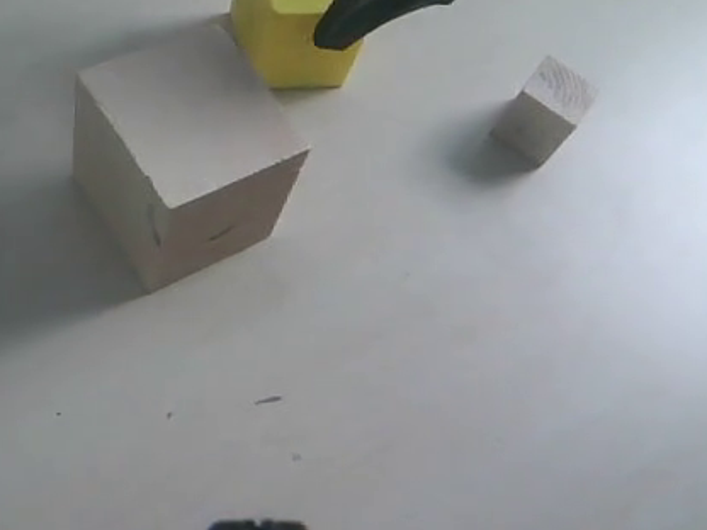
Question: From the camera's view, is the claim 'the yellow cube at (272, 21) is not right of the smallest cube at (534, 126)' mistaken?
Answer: no

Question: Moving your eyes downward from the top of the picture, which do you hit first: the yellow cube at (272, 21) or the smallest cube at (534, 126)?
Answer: the yellow cube

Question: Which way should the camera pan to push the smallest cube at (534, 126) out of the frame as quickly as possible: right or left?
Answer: left

